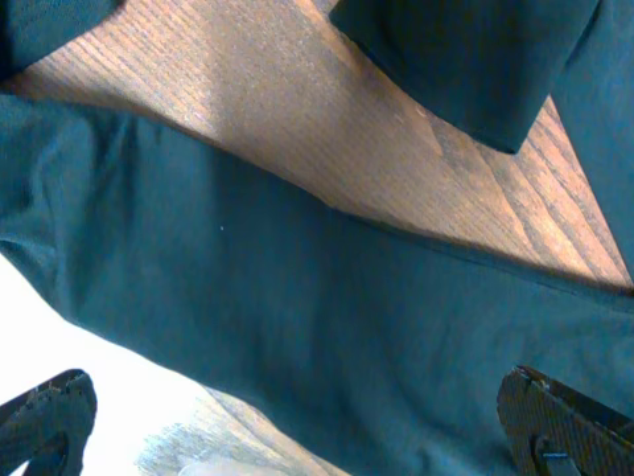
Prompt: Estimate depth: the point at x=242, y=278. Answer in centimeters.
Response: 21.6 cm

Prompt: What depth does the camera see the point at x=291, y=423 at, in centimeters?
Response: 23.1 cm

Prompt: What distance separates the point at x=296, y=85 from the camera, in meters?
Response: 0.215 m

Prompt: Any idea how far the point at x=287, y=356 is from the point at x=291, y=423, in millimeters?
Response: 38 mm

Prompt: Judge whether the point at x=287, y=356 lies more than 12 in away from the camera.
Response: no

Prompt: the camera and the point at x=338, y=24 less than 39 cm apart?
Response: yes

